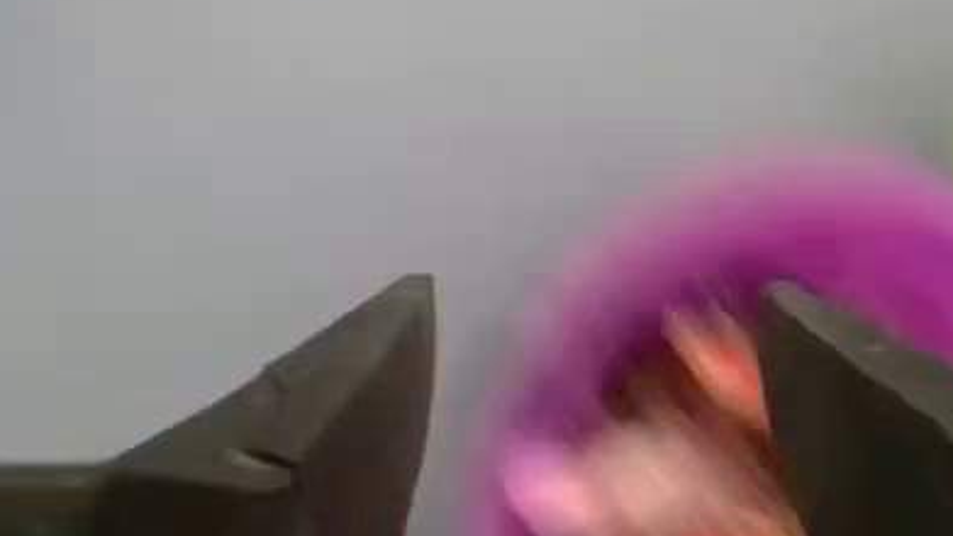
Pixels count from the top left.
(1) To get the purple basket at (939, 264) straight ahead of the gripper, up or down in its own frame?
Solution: Move the gripper down.
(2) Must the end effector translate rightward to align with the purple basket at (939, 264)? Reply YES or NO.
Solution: YES
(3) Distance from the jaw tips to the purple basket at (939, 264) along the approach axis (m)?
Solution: It's 0.087 m.
